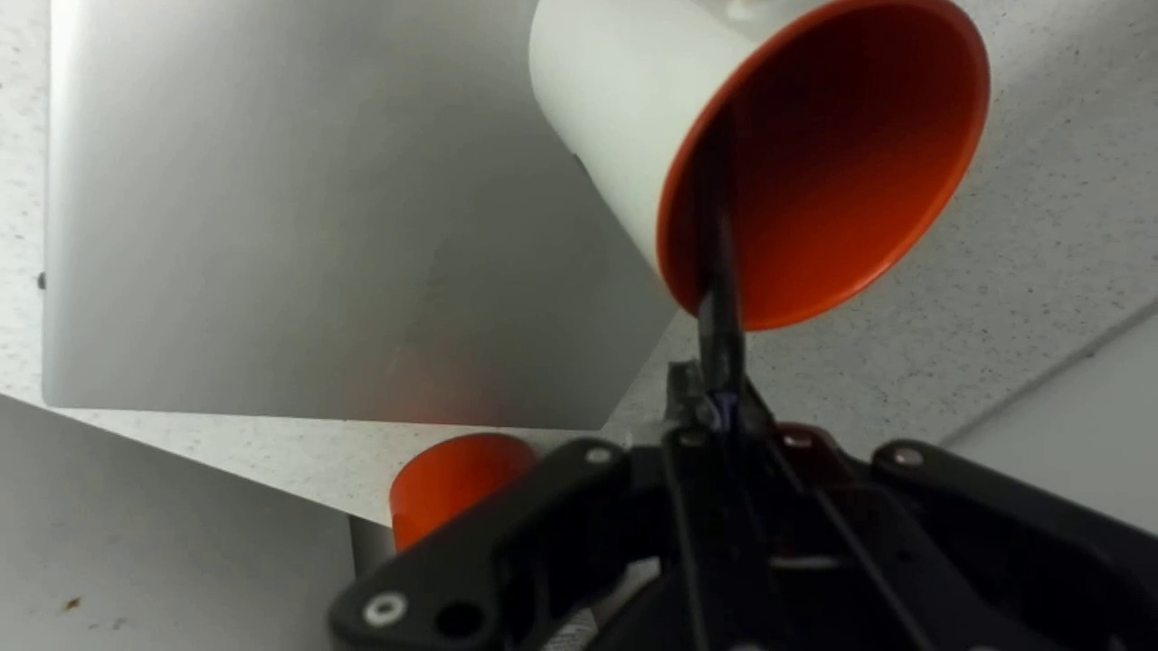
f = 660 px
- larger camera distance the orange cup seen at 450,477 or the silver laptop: the orange cup
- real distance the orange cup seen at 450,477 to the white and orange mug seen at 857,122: 24.1 centimeters
